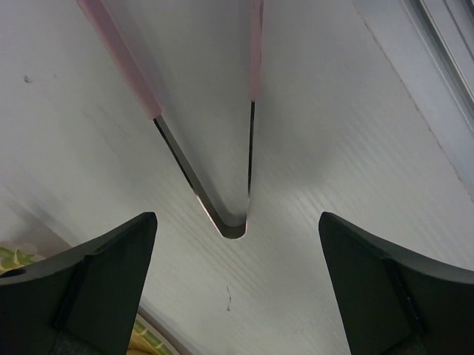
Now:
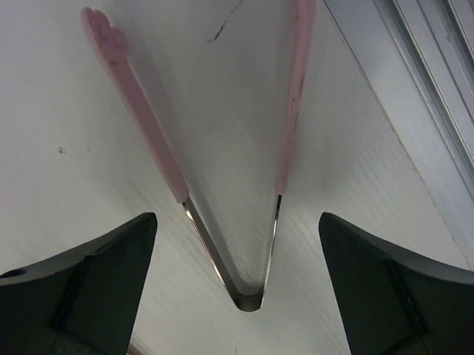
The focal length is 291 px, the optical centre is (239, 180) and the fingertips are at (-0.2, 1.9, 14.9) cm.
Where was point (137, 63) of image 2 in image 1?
out of view
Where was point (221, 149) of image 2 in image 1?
[189, 60]
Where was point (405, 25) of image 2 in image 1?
out of view
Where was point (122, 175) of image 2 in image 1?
[93, 103]
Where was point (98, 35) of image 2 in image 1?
out of view
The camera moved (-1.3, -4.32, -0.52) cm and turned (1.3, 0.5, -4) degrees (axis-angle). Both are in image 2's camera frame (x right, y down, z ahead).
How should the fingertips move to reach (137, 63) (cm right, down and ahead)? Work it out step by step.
Same point in image 1: out of view, so can't triangulate
Depth ≈ 14.6 cm
Right of the camera = (x - centre x) × depth / focal length = (137 - 239) × 14.6 / 291 = -5.1 cm
Down from the camera = (y - centre y) × depth / focal length = (63 - 180) × 14.6 / 291 = -5.9 cm
From the fingertips = (right, down, depth) - fingertips = (-5.1, -5.9, 14.6) - (-0.2, 1.9, 14.9) = (-4.9, -7.8, -0.3) cm
Is that point where the fingertips would close? no
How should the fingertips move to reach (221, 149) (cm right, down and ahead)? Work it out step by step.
Same point in image 1: (189, 60)
Lens distortion: small
Corrected for the turn = (189, 60) rotated by (-1.3, -0.5, 4) degrees = (195, 64)
Parallax in y = 64 - 149 = -85 px
Pixels from centre = 64 - 180 = -116 px
Depth = (focal length × move down - pixels from centre × move ahead) / parallax = (291 × (-4.32) - (-116) × (-0.52)) / (-85) = (-1257.12 - 60.32) / (-85) = -1317.44 / (-85) = 15.5 cm
Right of the camera = (x - centre x) × depth / focal length = (221 - 239) × 15.5 / 291 = -1.0 cm
Down from the camera = (y - centre y) × depth / focal length = (149 - 180) × 15.5 / 291 = -1.7 cm
From the fingertips = (right, down, depth) - fingertips = (-1.0, -1.7, 15.5) - (-0.2, 1.9, 14.9) = (-0.8, -3.6, 0.6) cm
Is that point where the fingertips would close? no
